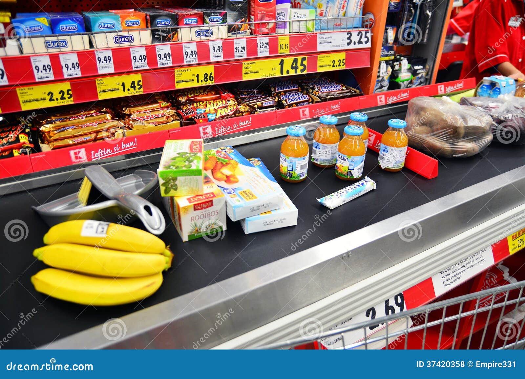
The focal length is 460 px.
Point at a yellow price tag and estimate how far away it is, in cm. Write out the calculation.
Position in the image: (273, 67)
Endpoints: (242, 71), (306, 64)
Span in the image = √((306 - 242)² + (71 - 64)²) = 64 px
Actual span ≈ 15.2 cm
Distance = focal length · actual span / span in the image = 460 · 15.2 / 64 = 109.2 cm
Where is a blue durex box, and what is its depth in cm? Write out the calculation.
Position in the image: (32, 25)
Endpoints: (13, 25), (50, 25)
Span in the image = 50 - 13 = 37 px
Actual span ≈ 6.8 cm
Distance = focal length · actual span / span in the image = 460 · 6.8 / 37 = 84.5 cm
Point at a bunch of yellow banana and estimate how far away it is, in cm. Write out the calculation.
Position in the image: (100, 263)
Endpoints: (33, 254), (170, 263)
Span in the image = √((170 - 33)² + (263 - 254)²) = 137 px
Actual span ≈ 17.9 cm
Distance = focal length · actual span / span in the image = 460 · 17.9 / 137 = 60.1 cm
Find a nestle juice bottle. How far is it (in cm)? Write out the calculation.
Position in the image: (294, 156)
Endpoints: (293, 182), (296, 126)
Span in the image = √((296 - 293)² + (182 - 126)²) = 56 px
Actual span ≈ 9.9 cm
Distance = focal length · actual span / span in the image = 460 · 9.9 / 56 = 81.3 cm
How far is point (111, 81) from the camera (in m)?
0.94
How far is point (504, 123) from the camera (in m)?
0.98
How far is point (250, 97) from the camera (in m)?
1.21
